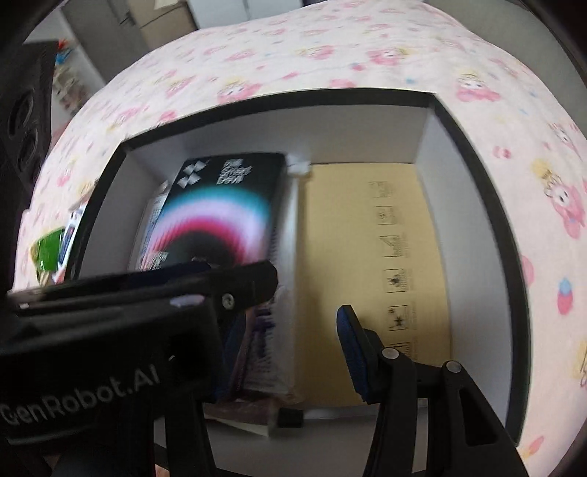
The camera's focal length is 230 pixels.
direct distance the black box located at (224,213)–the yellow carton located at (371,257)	11.6 cm
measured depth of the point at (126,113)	37.5 cm
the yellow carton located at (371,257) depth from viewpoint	16.8 cm
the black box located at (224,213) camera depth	15.9 cm
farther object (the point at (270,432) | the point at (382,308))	The point at (382,308)
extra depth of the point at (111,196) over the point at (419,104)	3.1 cm
